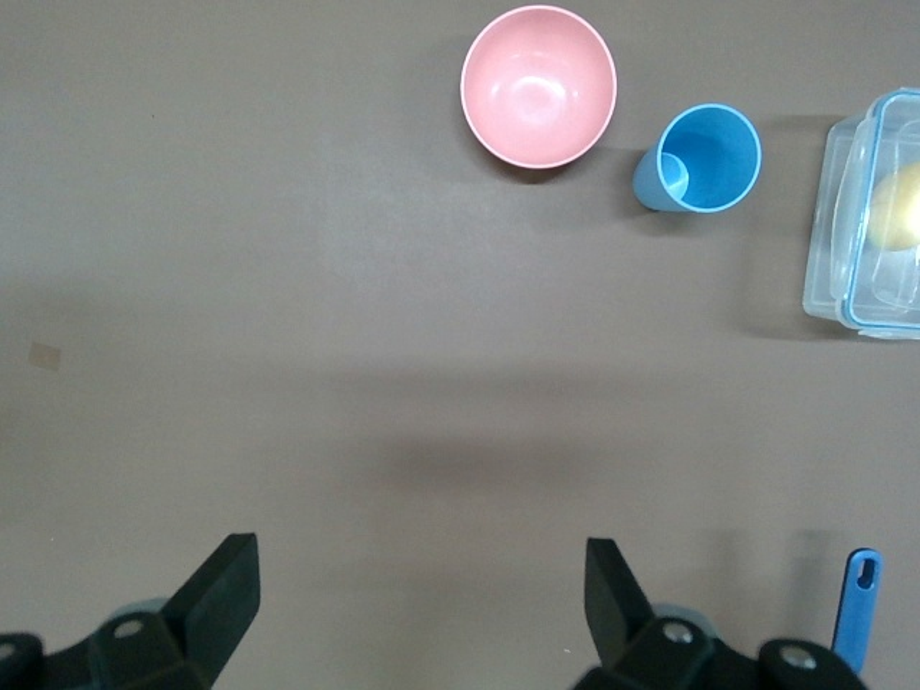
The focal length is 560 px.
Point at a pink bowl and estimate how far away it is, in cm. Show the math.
Position in the image: (538, 82)
Edges: (460, 87), (617, 87)
Size in pixels = 617 − 460 = 157 px
Real size ≈ 13.4 cm
Depth = focal length × real size / size in pixels = 560 × 13.4 / 157 = 47.8 cm
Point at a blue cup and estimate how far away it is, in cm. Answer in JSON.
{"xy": [705, 158], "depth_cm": 49.9}
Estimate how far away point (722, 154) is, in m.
0.472
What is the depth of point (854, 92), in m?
0.529
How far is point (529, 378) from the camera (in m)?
0.559
